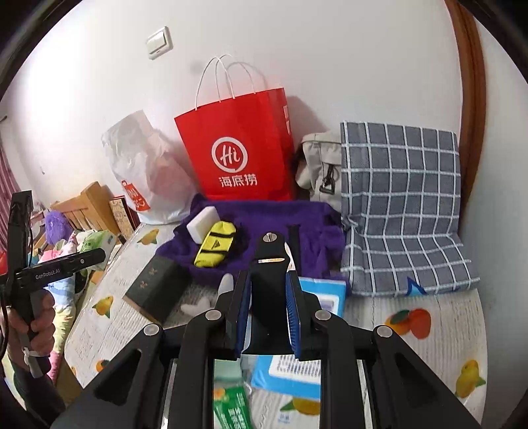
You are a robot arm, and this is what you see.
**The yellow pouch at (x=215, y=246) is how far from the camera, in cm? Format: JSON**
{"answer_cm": 40.0}

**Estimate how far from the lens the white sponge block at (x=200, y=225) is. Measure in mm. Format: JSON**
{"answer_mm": 422}

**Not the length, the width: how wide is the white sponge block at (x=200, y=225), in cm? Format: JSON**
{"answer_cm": 4.4}

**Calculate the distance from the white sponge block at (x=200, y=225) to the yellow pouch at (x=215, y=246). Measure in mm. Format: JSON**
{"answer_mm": 61}

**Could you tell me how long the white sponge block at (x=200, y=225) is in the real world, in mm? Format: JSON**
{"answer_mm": 83}

